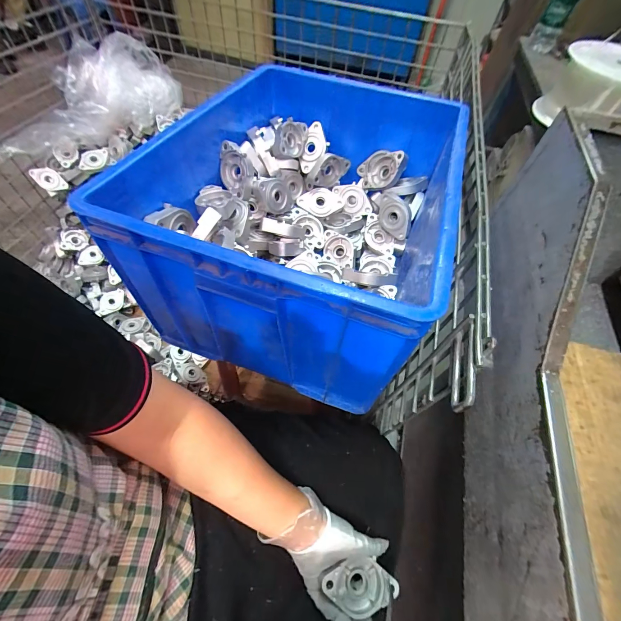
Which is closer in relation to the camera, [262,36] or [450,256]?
[450,256]

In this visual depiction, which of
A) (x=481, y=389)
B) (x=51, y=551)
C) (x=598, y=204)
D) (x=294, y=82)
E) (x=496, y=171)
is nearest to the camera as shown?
(x=51, y=551)

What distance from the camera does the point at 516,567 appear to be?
0.253 meters

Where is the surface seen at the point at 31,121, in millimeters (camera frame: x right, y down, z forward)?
(-800, -544, 882)

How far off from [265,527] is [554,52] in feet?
7.222

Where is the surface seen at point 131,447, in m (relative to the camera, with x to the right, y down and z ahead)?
(-0.178, 0.137, 0.307)

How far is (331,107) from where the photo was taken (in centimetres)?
63.0

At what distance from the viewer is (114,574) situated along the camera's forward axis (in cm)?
28.7

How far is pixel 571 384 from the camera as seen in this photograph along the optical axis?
309mm

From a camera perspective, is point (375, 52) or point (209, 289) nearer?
point (209, 289)

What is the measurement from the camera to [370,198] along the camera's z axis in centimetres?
69.8

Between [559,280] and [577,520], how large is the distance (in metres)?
0.202

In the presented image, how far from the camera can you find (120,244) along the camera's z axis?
0.350 metres

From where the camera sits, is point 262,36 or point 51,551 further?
point 262,36

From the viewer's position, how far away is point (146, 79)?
38.16 inches

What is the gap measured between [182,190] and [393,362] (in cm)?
41.4

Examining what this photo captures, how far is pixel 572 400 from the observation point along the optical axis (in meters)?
0.300

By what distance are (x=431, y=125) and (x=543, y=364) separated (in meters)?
0.554

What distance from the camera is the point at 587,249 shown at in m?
0.289

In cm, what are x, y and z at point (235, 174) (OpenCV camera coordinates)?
(-14.0, -25.2, 57.0)

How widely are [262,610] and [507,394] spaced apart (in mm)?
400

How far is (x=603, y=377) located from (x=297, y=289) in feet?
1.072

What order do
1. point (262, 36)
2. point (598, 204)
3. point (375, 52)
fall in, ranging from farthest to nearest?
point (375, 52)
point (262, 36)
point (598, 204)
